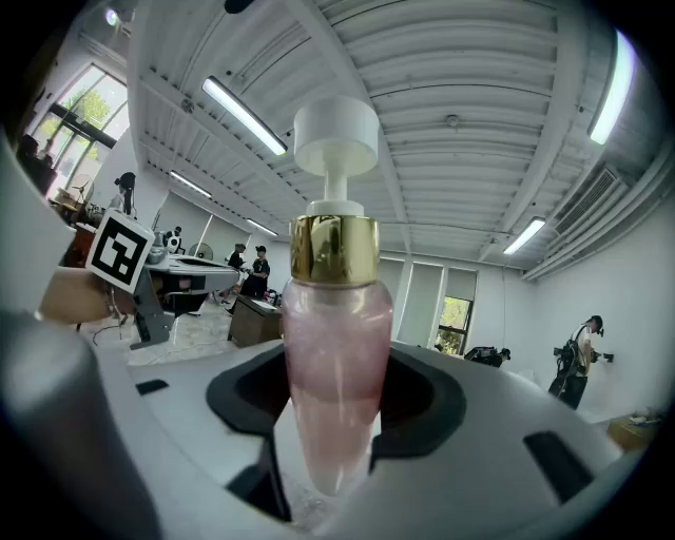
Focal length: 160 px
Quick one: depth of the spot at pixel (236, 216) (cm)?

510.2 cm, roughly.

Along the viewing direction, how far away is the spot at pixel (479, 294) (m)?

2.800 m.

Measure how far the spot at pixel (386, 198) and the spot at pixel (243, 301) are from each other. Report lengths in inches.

roughly 105.3 in

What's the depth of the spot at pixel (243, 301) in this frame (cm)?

It's roughly 205.3 cm from the lens.

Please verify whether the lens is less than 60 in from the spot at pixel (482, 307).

No.

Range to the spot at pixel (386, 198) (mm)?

Approximately 2387 mm.

